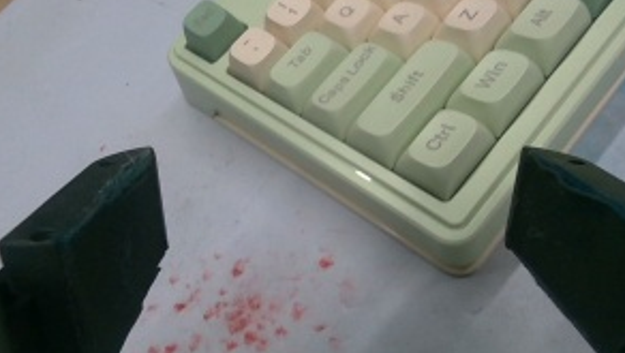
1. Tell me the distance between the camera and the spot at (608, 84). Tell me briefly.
Somewhere near 13.6 cm.
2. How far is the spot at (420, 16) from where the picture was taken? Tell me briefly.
Maybe 14.8 cm.
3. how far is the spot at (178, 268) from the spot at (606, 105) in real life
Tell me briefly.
About 15.2 cm, straight-line.
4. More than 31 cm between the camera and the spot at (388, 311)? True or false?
false
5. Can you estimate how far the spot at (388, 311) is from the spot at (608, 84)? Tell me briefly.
Close to 9.2 cm.
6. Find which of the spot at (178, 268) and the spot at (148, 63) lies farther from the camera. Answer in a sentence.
The spot at (148, 63) is deeper.
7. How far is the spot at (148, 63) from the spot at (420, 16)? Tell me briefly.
About 15.3 cm apart.
